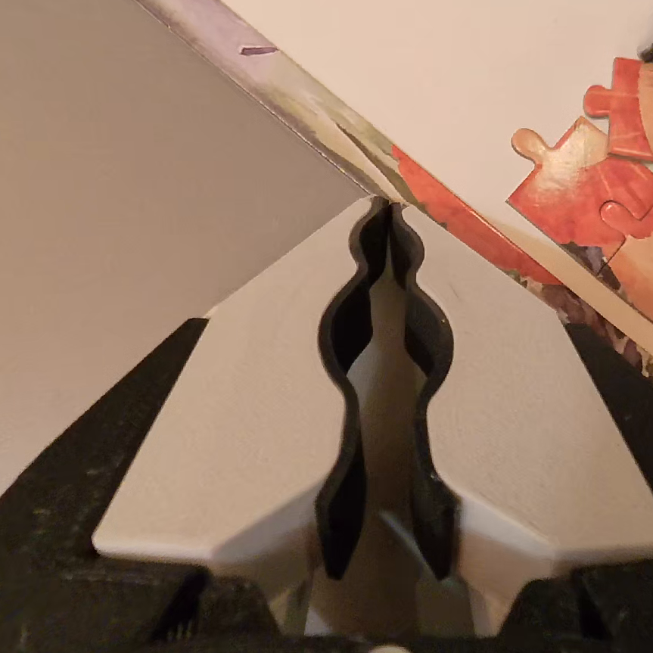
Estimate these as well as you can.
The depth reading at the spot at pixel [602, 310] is 150 mm.
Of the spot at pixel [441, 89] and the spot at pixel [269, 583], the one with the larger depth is the spot at pixel [441, 89].
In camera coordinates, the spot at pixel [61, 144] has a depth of 158 mm.
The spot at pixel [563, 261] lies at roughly 152 mm from the camera.
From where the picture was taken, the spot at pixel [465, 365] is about 88 mm away.
